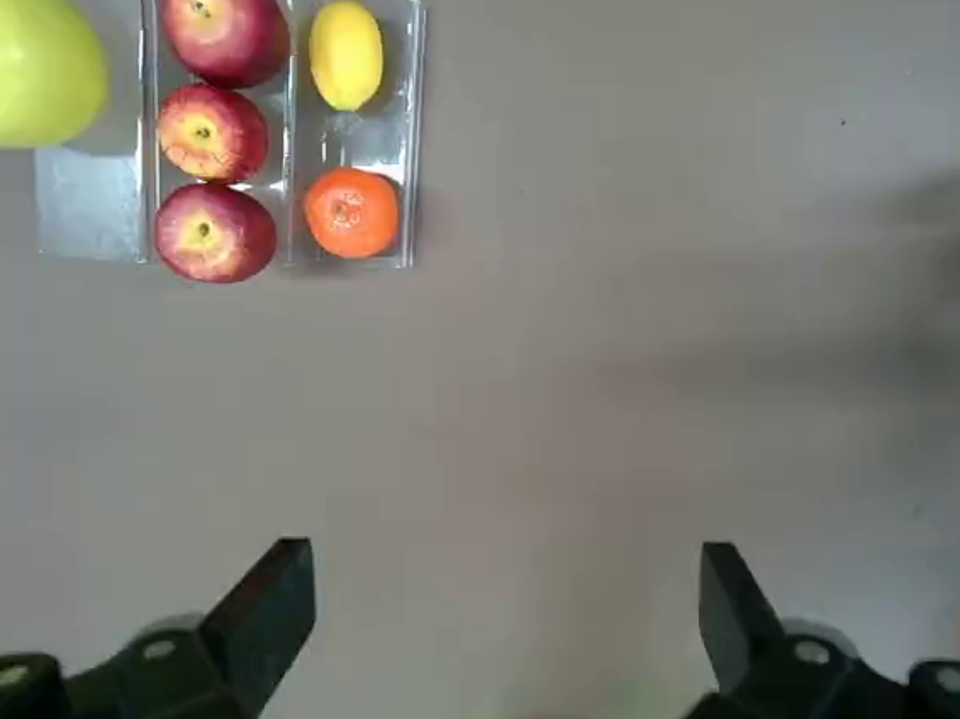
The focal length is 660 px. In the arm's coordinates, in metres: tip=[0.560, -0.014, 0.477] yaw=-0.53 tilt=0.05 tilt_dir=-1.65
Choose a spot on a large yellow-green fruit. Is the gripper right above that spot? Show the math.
Large yellow-green fruit: pixel (55, 75)
Going straight down, the gripper lands at: (535, 308)
Error right in the picture ≈ -0.288 m
Error up in the picture ≈ 0.171 m
Picture right, in the arm's axes = (cos(yaw), sin(yaw)) = (cos(-0.53), sin(-0.53)) = (0.863, -0.506)
Picture up, in the arm's axes = (-sin(yaw), cos(yaw)) = (0.506, 0.863)
Move = error right × picture right + error up × picture up = -0.288 × (0.863, -0.506) + 0.171 × (0.506, 0.863) = (-0.162, 0.293) m
New position = tip + move = (0.560, -0.014) + (-0.162, 0.293) = (0.398, 0.279) m
Distance to move = √((-0.162)² + 0.293²) = 0.335 m
Lined up (within 0.02 m)? 0.335 ≥ 0.02, so no
